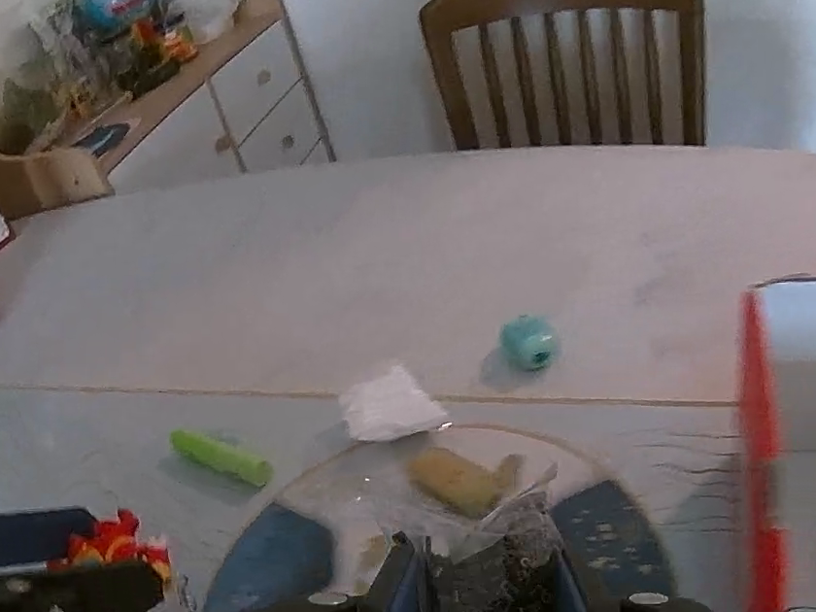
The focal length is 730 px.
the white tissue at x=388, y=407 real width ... 48 millimeters.
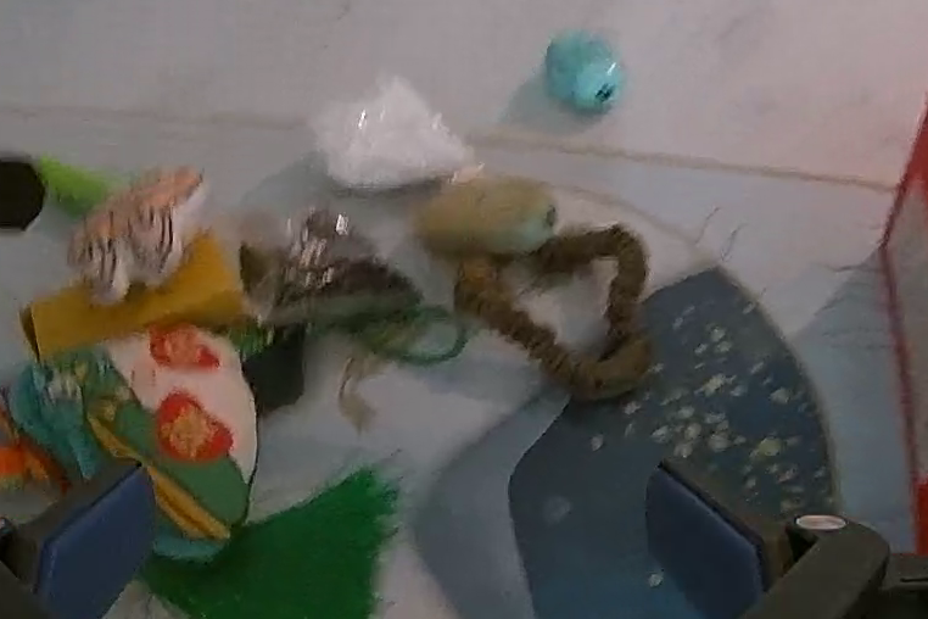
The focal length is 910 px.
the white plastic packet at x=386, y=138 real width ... 48 millimeters.
